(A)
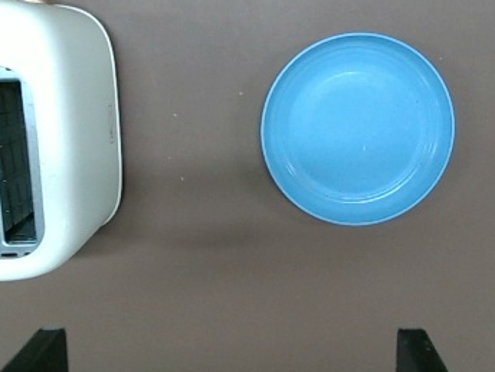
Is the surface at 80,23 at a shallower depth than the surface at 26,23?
no
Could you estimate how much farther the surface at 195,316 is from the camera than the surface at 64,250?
approximately 18.4 cm
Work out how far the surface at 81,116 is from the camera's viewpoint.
approximately 46.2 cm
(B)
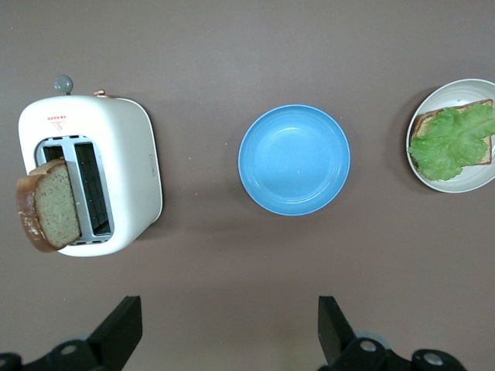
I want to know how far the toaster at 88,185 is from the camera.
approximately 41.9 cm
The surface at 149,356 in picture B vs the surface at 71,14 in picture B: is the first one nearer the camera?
no
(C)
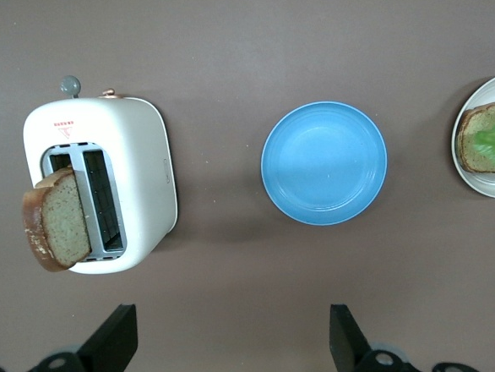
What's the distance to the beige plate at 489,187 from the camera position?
approximately 51.6 cm
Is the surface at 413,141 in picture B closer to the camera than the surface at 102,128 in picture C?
no
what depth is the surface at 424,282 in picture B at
approximately 61.1 cm
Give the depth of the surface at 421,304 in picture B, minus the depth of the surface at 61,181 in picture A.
18.1 cm
